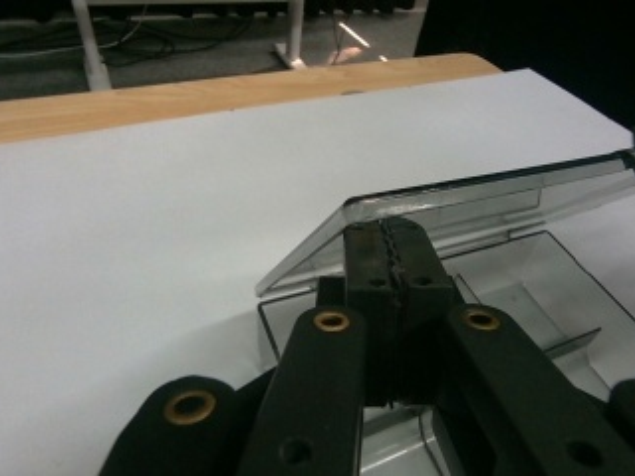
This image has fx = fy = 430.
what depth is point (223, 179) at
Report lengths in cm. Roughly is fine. 32 cm
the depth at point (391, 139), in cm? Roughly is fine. 38 cm
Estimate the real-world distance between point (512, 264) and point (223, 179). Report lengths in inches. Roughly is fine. 8 in
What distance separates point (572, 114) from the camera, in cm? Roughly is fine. 47 cm
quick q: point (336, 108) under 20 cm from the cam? no
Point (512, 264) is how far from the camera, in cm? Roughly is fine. 27 cm
